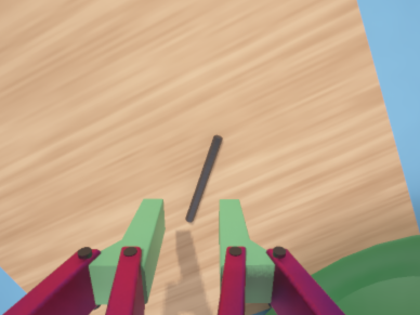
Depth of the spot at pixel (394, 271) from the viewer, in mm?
Estimated at 207 mm.
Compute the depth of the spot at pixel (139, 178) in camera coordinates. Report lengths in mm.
Maybe 189 mm.
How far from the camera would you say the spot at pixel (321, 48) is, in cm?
Around 15.8 cm.
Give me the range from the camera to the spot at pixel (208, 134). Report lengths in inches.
Estimated at 7.0 in.
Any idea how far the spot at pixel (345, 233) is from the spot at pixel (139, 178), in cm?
About 13.6 cm, straight-line.
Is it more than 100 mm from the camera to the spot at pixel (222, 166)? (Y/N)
Y
